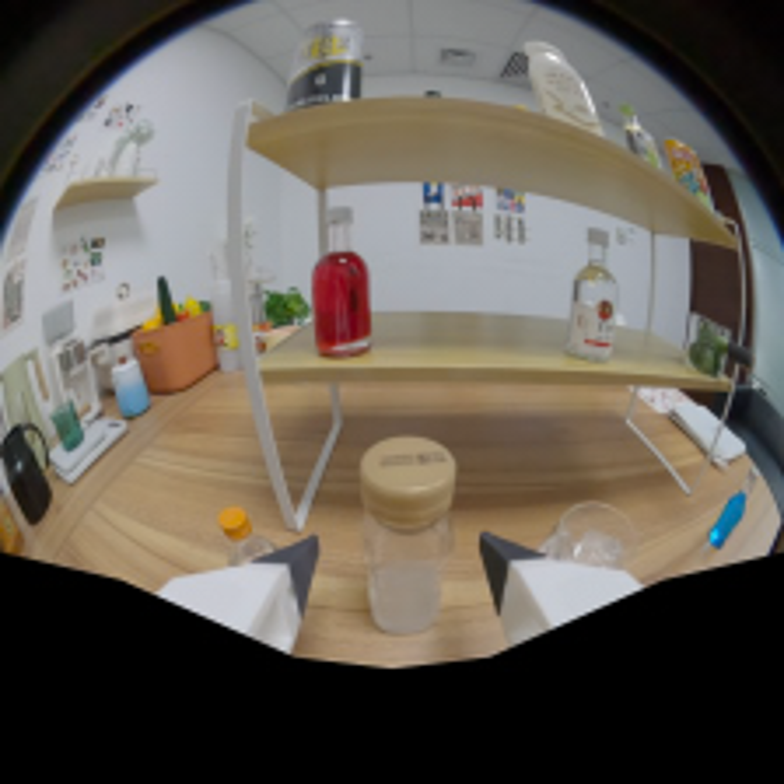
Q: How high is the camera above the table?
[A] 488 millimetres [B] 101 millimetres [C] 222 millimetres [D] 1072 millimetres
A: C
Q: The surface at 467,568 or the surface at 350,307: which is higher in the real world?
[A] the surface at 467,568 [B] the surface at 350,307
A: B
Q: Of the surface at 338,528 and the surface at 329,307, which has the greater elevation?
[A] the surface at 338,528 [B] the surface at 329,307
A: B
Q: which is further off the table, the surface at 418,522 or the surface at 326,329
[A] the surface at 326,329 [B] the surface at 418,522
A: A
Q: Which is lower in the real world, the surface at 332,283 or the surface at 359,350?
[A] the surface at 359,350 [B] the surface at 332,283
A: A
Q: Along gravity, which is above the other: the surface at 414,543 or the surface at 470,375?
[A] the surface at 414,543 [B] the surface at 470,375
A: B
